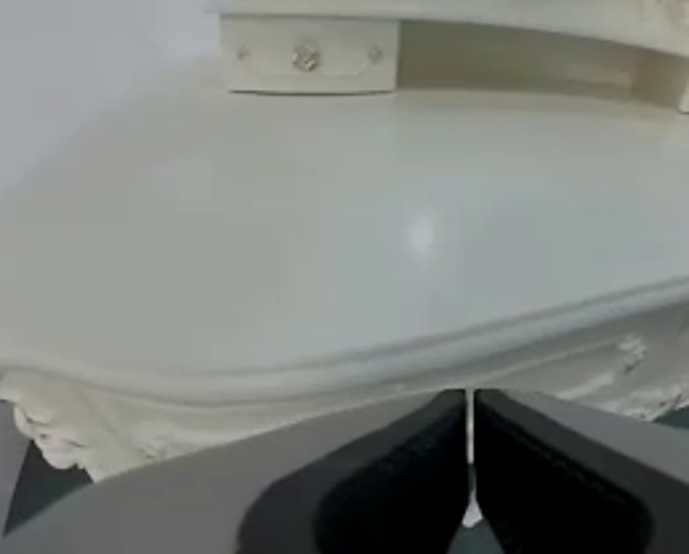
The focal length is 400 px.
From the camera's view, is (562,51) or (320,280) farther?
(562,51)

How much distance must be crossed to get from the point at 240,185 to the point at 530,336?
19.6 cm

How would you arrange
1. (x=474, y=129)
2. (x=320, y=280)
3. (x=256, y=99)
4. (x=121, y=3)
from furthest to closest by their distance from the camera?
(x=121, y=3) > (x=256, y=99) > (x=474, y=129) > (x=320, y=280)

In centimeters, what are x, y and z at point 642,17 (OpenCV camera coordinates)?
(39.1, -35.1, 36.9)

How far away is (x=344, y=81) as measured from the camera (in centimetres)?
36.2

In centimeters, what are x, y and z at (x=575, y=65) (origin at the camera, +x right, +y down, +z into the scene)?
(30.0, -28.2, 42.4)

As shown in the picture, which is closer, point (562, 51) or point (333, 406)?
point (333, 406)

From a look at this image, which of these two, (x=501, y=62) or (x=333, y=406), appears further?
(x=501, y=62)

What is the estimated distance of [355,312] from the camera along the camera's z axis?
0.595 ft

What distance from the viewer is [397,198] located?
0.803 feet

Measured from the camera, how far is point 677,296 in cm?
17.5

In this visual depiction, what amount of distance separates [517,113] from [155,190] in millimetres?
321

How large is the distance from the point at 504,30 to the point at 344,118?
254 mm

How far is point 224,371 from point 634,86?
603 millimetres

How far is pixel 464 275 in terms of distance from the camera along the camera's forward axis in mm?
192

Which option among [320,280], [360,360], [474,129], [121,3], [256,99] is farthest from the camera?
[121,3]

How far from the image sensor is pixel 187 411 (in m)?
0.186

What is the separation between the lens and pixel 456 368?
6.94 inches

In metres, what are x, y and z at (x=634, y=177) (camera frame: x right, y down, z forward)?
(0.227, -0.074, 0.255)

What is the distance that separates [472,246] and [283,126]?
200mm

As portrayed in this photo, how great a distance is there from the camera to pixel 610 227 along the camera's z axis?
0.210 m

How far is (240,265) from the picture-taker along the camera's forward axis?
208mm

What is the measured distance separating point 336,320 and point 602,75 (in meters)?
0.525
